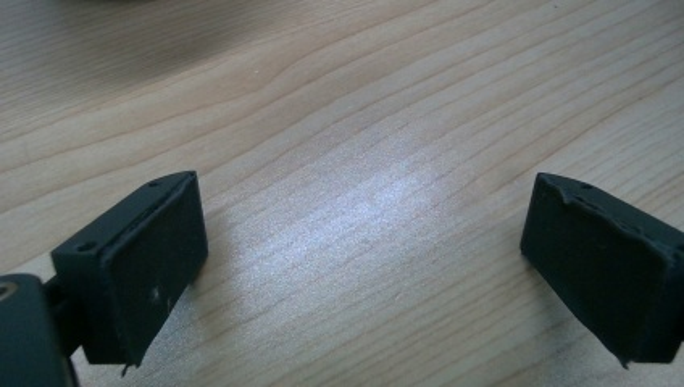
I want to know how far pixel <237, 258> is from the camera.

around 9.6 centimeters

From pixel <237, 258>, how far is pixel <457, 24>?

around 11.5 centimeters

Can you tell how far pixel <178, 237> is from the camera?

around 7.6 centimeters

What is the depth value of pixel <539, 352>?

around 8.7 centimeters

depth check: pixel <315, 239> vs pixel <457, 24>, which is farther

pixel <457, 24>

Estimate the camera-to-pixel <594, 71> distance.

around 12.3 centimeters

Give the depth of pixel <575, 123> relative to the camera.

around 11.5 centimeters

